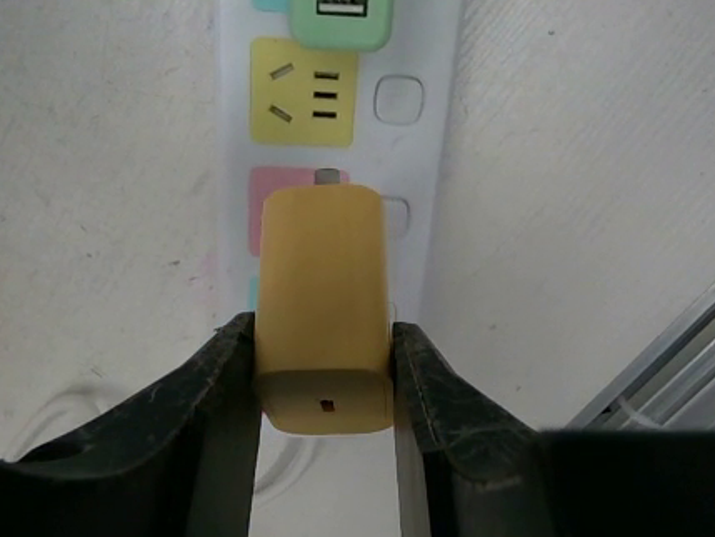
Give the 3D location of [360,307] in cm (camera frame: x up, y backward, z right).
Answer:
(-0.8, -12.7, 0.1)

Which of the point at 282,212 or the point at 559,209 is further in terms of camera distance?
the point at 559,209

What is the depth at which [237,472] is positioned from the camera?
119mm

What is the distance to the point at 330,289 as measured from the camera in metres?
0.128

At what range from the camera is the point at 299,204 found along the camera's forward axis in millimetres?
138

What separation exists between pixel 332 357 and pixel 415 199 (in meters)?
0.119

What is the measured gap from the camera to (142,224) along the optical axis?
25.9cm

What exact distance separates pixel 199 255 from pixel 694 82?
205mm

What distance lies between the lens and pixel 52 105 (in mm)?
236

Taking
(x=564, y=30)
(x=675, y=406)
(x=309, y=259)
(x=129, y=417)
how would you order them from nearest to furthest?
1. (x=129, y=417)
2. (x=309, y=259)
3. (x=564, y=30)
4. (x=675, y=406)

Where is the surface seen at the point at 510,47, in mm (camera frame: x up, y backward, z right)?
(81, -238, 56)

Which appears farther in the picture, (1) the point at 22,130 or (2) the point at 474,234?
(2) the point at 474,234

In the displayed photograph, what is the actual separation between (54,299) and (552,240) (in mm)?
210

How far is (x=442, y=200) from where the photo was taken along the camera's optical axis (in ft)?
0.865

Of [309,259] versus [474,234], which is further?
[474,234]

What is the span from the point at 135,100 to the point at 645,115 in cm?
19.4

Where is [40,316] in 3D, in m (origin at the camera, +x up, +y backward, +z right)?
(-0.020, -0.275, -0.134)

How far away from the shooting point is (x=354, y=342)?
0.123 meters

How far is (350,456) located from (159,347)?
10.8 centimetres

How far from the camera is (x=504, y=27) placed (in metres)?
0.234

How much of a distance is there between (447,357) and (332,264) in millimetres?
180

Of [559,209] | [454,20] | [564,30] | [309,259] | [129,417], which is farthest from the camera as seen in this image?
[559,209]

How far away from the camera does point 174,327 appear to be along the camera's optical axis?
282mm
